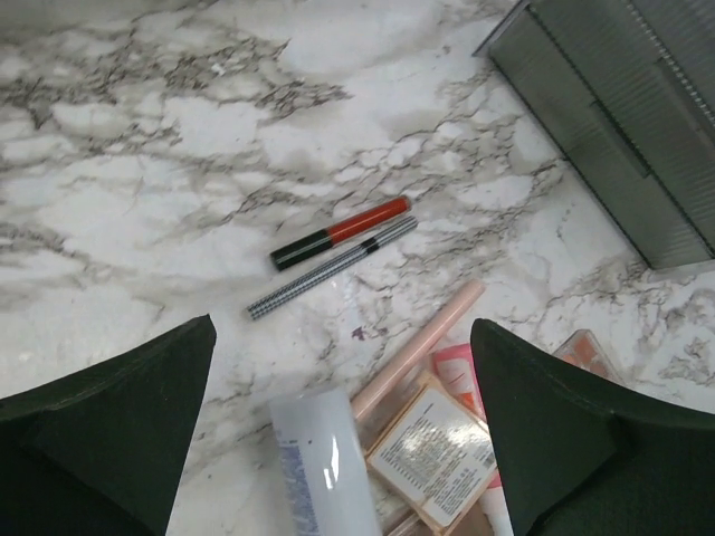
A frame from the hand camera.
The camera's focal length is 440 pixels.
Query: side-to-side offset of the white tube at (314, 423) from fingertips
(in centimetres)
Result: 1.7 centimetres to the left
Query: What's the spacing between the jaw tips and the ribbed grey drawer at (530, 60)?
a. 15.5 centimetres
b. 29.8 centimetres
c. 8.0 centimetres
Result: b
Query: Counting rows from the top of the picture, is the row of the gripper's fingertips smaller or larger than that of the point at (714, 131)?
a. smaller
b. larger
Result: b
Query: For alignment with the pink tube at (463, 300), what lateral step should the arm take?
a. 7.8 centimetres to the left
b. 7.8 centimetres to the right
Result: b
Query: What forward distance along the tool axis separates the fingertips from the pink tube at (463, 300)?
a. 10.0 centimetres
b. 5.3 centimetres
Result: a
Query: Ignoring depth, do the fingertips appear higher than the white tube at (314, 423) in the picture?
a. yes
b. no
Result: a
